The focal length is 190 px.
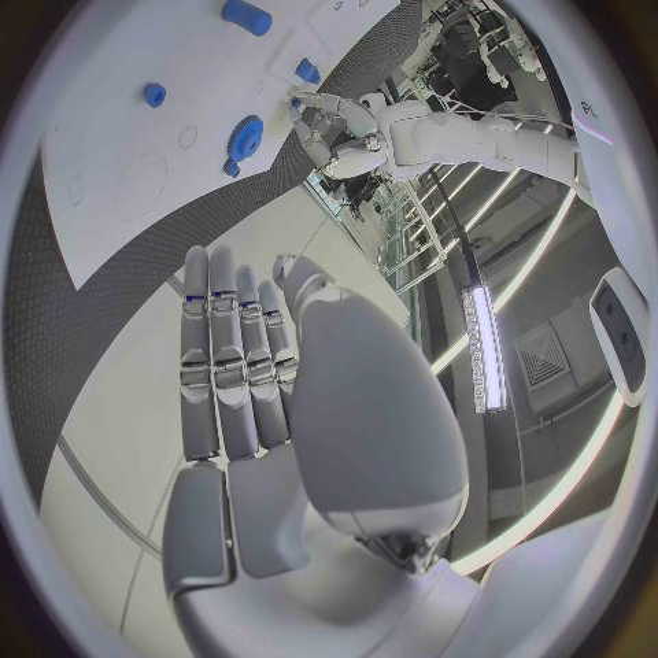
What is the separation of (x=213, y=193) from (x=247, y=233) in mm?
681

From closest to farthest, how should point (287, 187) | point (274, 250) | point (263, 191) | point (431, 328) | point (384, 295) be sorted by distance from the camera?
1. point (263, 191)
2. point (287, 187)
3. point (274, 250)
4. point (384, 295)
5. point (431, 328)

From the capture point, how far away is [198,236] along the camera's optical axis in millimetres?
293

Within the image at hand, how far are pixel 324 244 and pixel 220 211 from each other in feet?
2.62

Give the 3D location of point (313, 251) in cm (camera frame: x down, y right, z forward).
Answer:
(-35.2, -5.5, 102.6)

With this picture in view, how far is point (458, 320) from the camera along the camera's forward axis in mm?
1805

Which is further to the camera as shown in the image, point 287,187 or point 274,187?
point 287,187

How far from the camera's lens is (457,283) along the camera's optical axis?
197.5 centimetres

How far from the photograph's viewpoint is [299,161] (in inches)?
19.10

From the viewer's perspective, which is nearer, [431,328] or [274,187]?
[274,187]

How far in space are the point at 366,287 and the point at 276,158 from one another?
2.965 ft

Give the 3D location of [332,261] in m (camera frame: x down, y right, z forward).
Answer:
(-0.318, 0.057, 1.070)

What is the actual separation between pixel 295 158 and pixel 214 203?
0.30m

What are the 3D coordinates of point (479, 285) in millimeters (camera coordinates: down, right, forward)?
(-122, 566, 518)

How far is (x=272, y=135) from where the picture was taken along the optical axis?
0.25 metres

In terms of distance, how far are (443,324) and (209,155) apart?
237.0 centimetres

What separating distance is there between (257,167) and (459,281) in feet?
8.28

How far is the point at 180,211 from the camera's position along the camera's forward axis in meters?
0.20

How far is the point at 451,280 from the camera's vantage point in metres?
2.04

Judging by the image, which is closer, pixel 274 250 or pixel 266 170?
pixel 266 170

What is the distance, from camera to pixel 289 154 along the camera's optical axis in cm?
38.9

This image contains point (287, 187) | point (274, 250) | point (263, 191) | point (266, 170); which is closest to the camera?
point (266, 170)

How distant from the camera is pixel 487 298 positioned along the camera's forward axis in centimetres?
49.2
